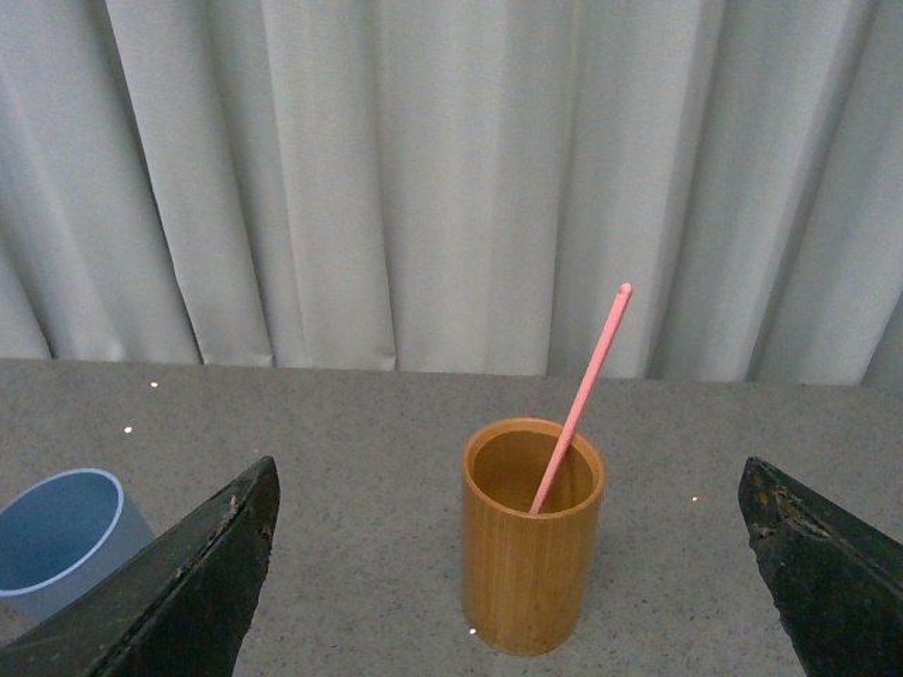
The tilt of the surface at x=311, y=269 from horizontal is 83 degrees.
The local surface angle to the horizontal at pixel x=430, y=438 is 0 degrees.
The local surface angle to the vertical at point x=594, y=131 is 1 degree.
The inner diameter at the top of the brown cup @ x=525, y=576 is 7.5cm.
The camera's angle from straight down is 60 degrees.
